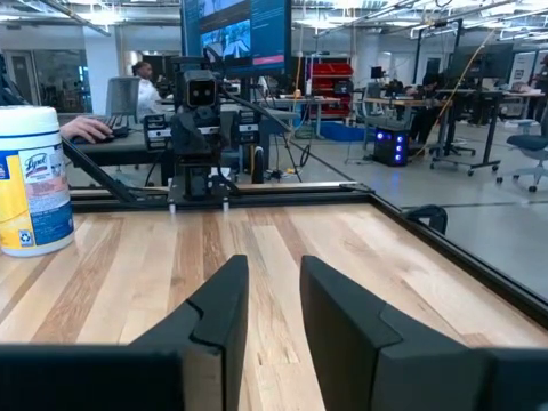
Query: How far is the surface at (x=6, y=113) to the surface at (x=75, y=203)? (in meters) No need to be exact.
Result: ~0.28 meters.
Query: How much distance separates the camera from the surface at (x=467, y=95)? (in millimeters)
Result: ~4927 millimeters.
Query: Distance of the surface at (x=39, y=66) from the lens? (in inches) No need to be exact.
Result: ~175 inches.
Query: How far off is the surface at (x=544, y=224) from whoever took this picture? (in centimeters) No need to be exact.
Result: ~331 centimeters.
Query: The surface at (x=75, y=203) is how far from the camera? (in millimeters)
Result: ~707 millimeters.
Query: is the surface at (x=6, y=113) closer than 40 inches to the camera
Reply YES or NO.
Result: YES.
